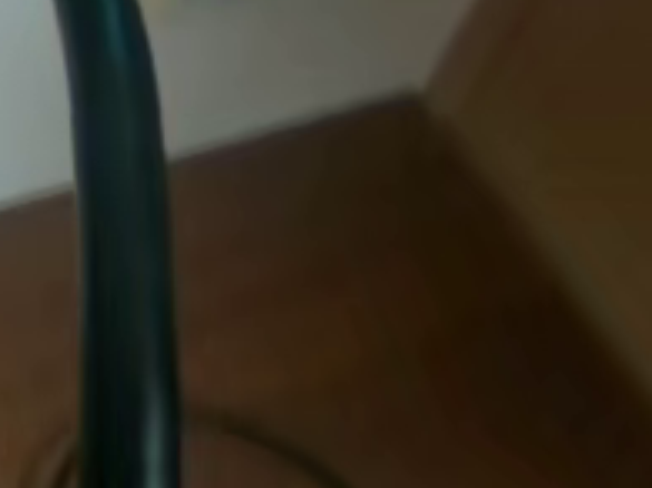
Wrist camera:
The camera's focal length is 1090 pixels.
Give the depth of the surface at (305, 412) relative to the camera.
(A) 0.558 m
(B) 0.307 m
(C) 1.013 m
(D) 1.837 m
(A) 0.558 m
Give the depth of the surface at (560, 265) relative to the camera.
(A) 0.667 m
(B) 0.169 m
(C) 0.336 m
(A) 0.667 m
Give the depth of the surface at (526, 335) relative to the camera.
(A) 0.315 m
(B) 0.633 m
(B) 0.633 m
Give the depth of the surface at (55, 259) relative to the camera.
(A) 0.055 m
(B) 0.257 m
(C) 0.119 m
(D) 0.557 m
(D) 0.557 m
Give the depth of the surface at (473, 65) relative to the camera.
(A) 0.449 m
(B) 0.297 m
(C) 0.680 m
(C) 0.680 m
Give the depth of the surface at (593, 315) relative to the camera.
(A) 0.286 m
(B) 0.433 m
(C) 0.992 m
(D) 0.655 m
(D) 0.655 m
